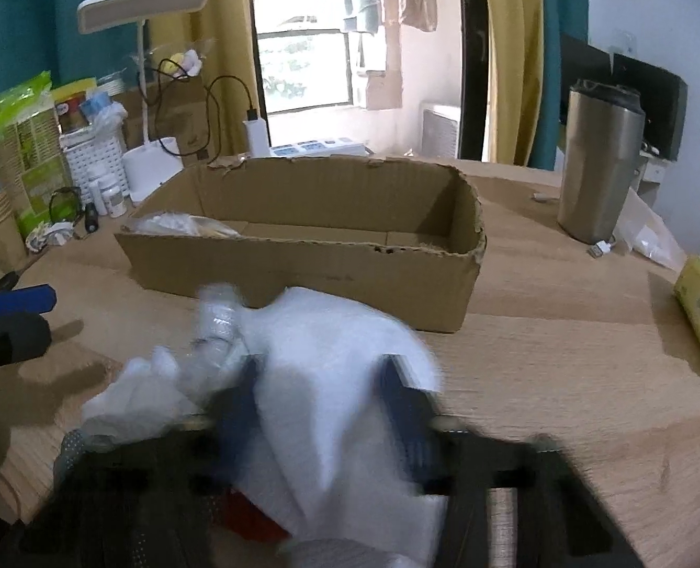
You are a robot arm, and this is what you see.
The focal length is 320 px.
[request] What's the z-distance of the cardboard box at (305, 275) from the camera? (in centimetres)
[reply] 18.3 centimetres or so.
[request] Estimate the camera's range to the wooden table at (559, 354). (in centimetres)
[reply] I'd say 17.9 centimetres.
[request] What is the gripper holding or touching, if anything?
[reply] It seems to be holding a piece of soft white material, such as cloth, between its jaws.
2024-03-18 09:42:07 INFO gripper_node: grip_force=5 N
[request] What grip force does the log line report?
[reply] The log line reports a grip force of 5 N.
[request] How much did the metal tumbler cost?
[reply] The photo can't tell us what the tumbler cost.
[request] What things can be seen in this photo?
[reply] Open cardboard box, white material, metal tumbler, lamp, white basket, curtains, window, black screens, wooden table
